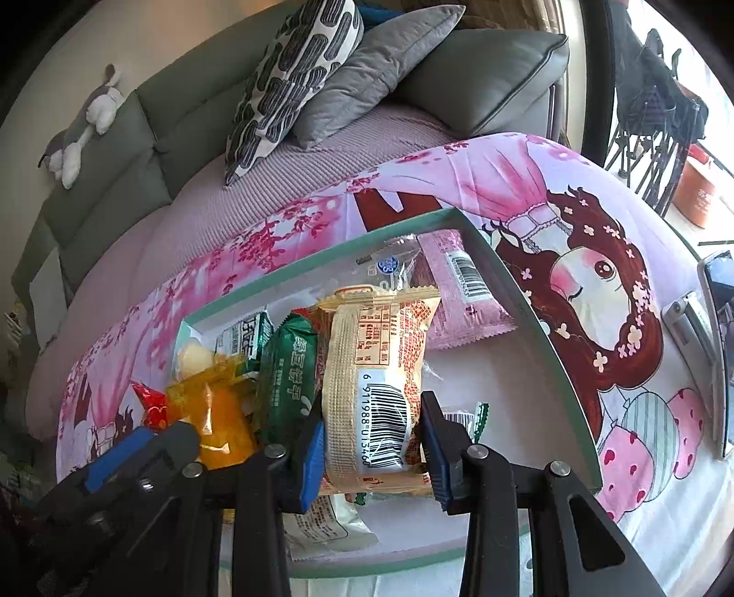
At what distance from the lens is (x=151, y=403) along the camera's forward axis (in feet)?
0.473

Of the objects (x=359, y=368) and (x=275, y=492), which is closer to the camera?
(x=275, y=492)

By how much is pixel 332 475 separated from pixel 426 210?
0.245 metres

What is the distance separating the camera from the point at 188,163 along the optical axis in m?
0.659

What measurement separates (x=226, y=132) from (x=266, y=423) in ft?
2.955

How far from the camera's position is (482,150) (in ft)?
0.967

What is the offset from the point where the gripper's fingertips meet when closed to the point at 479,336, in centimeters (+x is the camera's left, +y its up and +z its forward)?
(-6.4, 2.9, 3.2)

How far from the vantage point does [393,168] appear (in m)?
0.314

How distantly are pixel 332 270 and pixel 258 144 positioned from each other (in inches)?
13.54

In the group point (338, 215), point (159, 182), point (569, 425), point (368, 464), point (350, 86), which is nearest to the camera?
point (368, 464)

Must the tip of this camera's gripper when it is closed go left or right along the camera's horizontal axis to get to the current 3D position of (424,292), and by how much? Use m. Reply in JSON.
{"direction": "right", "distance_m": 0.023}

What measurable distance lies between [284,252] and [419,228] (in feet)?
0.476

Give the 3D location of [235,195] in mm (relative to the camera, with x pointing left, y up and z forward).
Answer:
(231, 217, 401)

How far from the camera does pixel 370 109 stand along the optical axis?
41.9cm

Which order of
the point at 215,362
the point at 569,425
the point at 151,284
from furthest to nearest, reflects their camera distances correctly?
the point at 151,284 → the point at 215,362 → the point at 569,425

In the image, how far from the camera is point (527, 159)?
268 millimetres

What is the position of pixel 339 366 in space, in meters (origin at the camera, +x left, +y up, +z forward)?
(0.012, -0.016, 0.103)

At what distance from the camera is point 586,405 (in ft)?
0.446

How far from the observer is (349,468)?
0.094 m

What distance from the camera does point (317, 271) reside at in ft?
0.783

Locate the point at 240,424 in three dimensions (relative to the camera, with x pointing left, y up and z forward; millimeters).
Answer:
(76, -58, 143)

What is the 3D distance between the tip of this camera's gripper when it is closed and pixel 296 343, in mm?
55

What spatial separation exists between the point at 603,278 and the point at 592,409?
0.108m

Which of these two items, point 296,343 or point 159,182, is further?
point 159,182

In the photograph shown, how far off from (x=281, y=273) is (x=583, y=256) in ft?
0.861

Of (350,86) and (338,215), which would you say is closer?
(338,215)

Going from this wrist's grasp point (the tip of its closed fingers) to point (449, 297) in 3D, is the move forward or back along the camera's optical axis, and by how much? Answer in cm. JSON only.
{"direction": "forward", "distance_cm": 3.1}
